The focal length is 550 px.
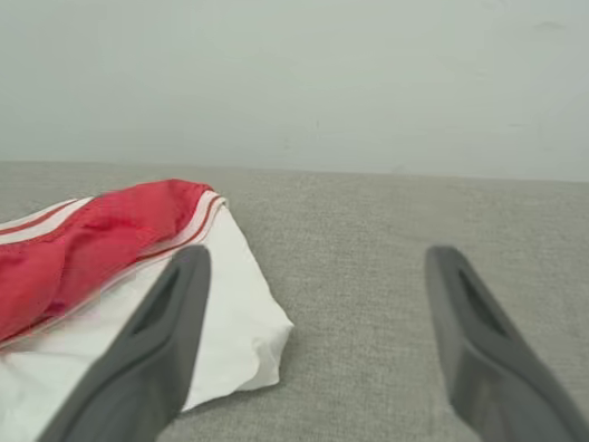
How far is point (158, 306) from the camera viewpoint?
0.306 ft

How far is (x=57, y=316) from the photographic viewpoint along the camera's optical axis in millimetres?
276

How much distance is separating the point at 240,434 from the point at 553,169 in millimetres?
495

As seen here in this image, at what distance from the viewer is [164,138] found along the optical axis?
25.78 inches

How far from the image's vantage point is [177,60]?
0.601m

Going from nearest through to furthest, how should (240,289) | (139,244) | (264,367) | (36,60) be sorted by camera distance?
(264,367) < (240,289) < (139,244) < (36,60)

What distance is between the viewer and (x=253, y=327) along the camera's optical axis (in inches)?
9.63

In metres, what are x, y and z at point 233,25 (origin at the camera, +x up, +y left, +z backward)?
(0.204, 0.063, -0.570)

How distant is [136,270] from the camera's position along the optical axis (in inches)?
12.00

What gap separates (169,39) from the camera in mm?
591

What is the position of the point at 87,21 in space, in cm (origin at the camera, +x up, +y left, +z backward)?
(21.7, 22.5, -59.9)

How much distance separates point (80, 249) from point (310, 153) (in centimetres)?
37.4

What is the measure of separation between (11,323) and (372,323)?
0.552 ft

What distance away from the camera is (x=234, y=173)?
0.434 meters

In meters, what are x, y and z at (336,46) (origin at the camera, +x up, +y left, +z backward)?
(0.180, -0.043, -0.560)

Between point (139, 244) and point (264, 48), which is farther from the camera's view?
point (264, 48)

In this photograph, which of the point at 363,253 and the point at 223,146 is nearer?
the point at 363,253

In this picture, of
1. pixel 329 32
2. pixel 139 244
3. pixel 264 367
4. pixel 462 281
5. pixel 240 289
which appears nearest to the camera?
pixel 462 281

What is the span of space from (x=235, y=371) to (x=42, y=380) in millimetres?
86

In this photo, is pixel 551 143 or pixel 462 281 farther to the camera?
pixel 551 143

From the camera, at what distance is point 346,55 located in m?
0.563

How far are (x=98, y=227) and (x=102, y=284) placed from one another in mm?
35

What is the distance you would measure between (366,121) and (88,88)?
1.064 feet
